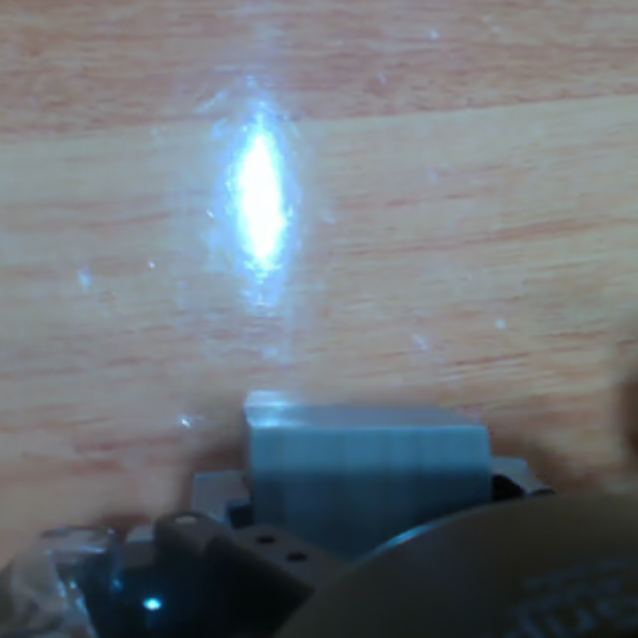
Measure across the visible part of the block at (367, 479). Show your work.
Actual size ~ 4.7 cm
Edge pixels: (249, 468), (487, 491)
Size in the image = sqrt((487 - 249)**2 + (491 - 468)**2) = 239 px
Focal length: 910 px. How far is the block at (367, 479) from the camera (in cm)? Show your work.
Distance = focal length * actual size / size in the image = 910 * 4.7 / 239 = 17.9 cm
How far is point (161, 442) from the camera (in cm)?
23.6
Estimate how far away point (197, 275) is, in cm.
23.8
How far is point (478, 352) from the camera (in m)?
0.23
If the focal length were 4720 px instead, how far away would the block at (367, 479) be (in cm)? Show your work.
Distance = focal length * actual size / size in the image = 4720 * 4.7 / 239 = 92.8 cm
